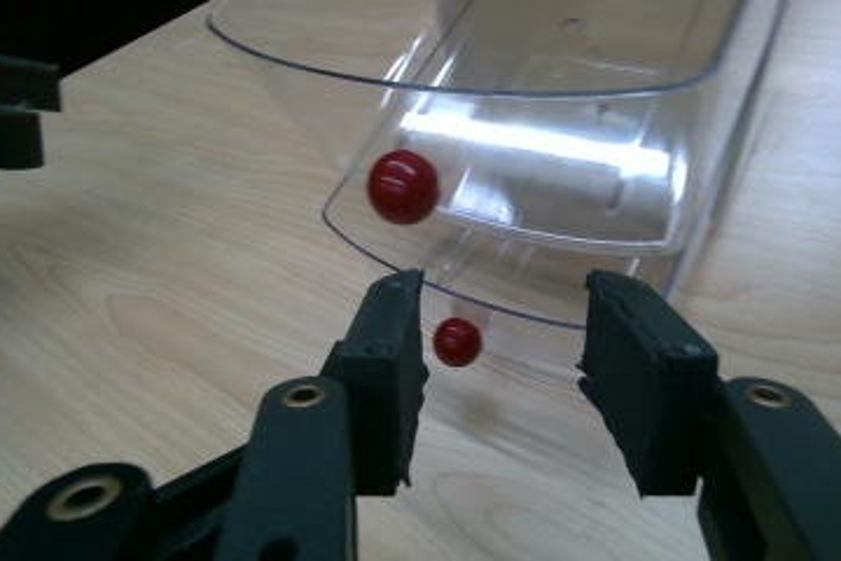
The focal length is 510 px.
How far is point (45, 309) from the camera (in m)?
0.266
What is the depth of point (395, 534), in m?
0.166
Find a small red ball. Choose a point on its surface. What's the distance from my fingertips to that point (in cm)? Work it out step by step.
Where the fingertips would meet: at (504, 309), depth ≈ 11.2 cm
Small red ball: at (456, 335), depth ≈ 17.0 cm
Forward = object depth - fingertip depth = 17.0 - 11.2 = 5.8 cm
Right of the fingertips ≈ -1.1 cm
Down from the fingertips ≈ 1.2 cm
Straight-line distance = sqrt(forward^2 + right^2 + down^2) = sqrt(5.8^2 + (-1.1)^2 + 1.2^2) = 6.0 cm
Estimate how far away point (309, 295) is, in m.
0.243
